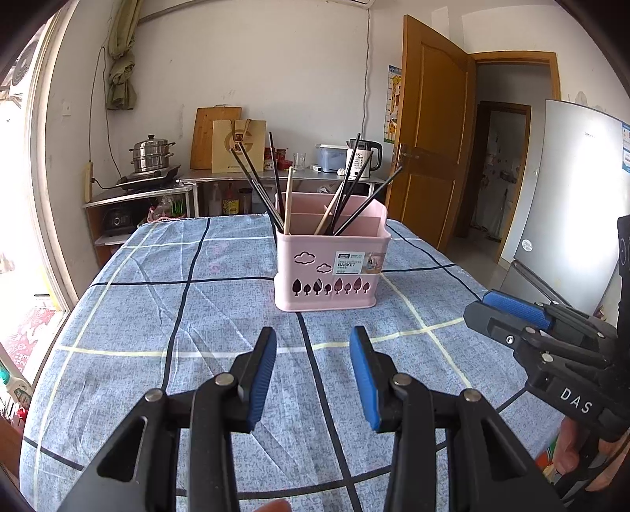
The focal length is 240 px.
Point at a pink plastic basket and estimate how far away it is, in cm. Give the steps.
Position in the image: (322, 272)
Endpoints: (277, 250), (384, 257)
Size in pixels = √((384 − 277)² + (257 − 250)²) = 107 px
True size ≈ 13.8 cm
Depth = focal length × true size ÷ size in pixels = 240 × 13.8 ÷ 107 = 31.0 cm
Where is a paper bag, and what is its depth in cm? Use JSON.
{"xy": [250, 132], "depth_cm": 118.2}
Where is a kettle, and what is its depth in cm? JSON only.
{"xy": [368, 148], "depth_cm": 122.1}
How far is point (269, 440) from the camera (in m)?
0.169
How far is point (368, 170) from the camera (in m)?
1.281
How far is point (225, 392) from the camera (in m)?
0.070
